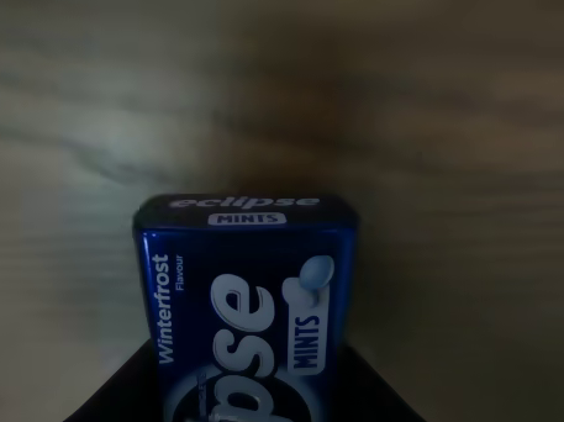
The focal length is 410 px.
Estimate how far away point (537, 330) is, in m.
0.14
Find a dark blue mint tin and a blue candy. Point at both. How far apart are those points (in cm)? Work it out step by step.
Dark blue mint tin: pixel (248, 256), depth ~ 6.8 cm
Blue candy: pixel (316, 270), depth ~ 6.9 cm
Gap across the image ~ 1.2 cm
Depth gap = 6.9 - 6.8 = 0.1 cm
Straight-line distance = sqrt(gap across the image**2 + depth gap**2) = sqrt(1.2**2 + 0.1**2) = 1.2 cm
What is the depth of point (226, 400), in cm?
7.5
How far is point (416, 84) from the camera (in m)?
0.12
